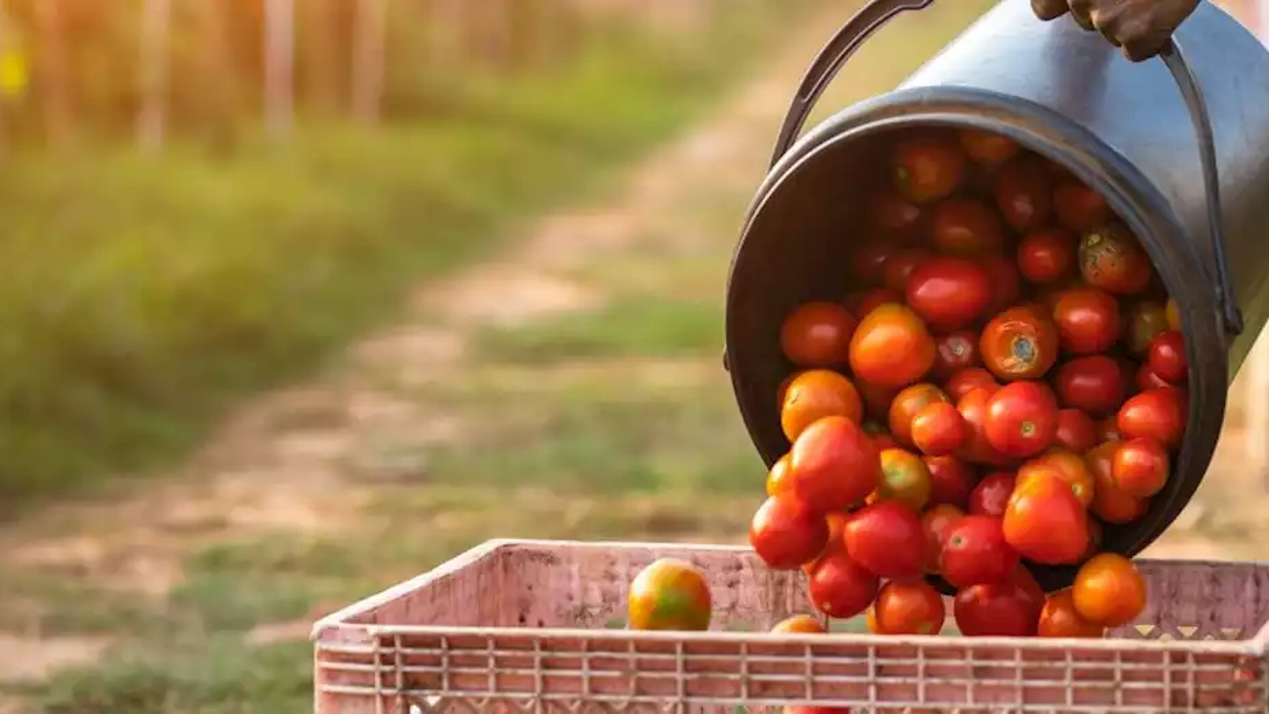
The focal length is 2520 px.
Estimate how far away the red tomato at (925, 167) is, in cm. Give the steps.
Edge pixels: (893, 171), (965, 171)
Actual size ≈ 9.9 cm
Size in pixels = 965 - 893 = 72 px
Depth = focal length · actual size / size in pixels = 2520 · 9.9 / 72 = 346.5 cm
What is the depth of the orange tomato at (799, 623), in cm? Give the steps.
Edge pixels: (771, 628), (827, 629)
Actual size ≈ 7.1 cm
Size in pixels = √((827 - 771)² + (629 - 628)²) = 56 px
Depth = focal length · actual size / size in pixels = 2520 · 7.1 / 56 = 319.5 cm
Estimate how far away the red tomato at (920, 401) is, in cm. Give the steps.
Edge pixels: (892, 434), (940, 387)
Actual size ≈ 8.9 cm
Size in pixels = √((940 - 892)² + (434 - 387)²) = 67 px
Depth = focal length · actual size / size in pixels = 2520 · 8.9 / 67 = 334.7 cm
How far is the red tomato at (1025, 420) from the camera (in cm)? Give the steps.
Edge pixels: (1020, 381), (1020, 459)
Actual size ≈ 10.0 cm
Size in pixels = 459 - 381 = 78 px
Depth = focal length · actual size / size in pixels = 2520 · 10.0 / 78 = 323.1 cm
